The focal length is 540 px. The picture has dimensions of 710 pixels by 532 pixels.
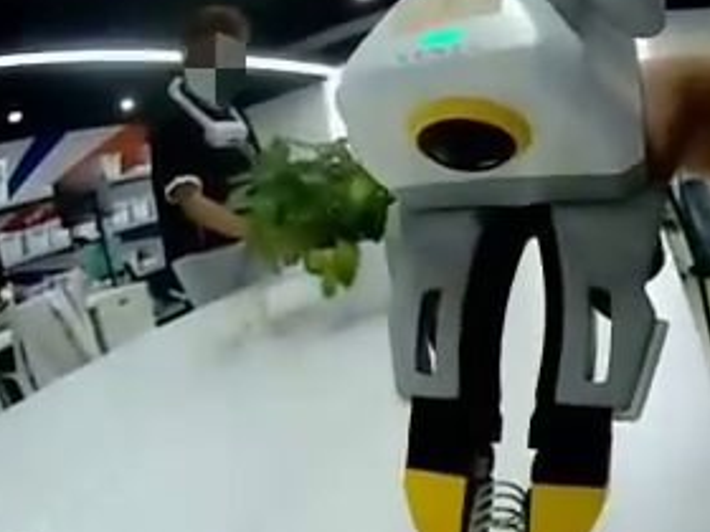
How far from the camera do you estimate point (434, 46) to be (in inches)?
4.22

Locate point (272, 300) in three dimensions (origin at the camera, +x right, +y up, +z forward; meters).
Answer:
(-0.195, -0.076, 1.254)

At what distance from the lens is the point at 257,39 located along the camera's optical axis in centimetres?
470.3

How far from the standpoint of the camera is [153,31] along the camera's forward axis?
4.03 metres

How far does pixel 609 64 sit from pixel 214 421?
1.880 feet

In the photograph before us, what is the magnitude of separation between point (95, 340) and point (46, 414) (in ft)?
6.65

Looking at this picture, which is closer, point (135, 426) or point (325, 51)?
point (135, 426)

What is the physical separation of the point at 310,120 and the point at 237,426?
5613 mm

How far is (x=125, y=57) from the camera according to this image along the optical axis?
365.0 cm

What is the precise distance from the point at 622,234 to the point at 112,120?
5.47 metres

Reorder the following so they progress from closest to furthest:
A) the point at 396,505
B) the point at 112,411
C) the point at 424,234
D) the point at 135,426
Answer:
the point at 424,234, the point at 396,505, the point at 135,426, the point at 112,411

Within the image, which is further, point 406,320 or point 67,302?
point 67,302

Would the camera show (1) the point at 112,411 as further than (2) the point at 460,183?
Yes

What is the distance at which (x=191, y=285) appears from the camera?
146.9 cm

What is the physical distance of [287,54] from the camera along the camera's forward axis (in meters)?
5.17

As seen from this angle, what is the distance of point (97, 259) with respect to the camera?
3.77m

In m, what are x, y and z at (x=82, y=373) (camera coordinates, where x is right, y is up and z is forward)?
(-0.591, -0.196, 1.021)

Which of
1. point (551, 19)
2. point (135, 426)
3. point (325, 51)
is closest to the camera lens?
point (551, 19)

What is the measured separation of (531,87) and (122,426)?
0.69 m

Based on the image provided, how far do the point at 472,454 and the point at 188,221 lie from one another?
143.7 centimetres

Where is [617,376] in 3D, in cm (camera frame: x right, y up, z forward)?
(7.1, -2.9, 13.1)

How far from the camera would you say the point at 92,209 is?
3.73m

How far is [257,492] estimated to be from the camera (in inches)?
16.13
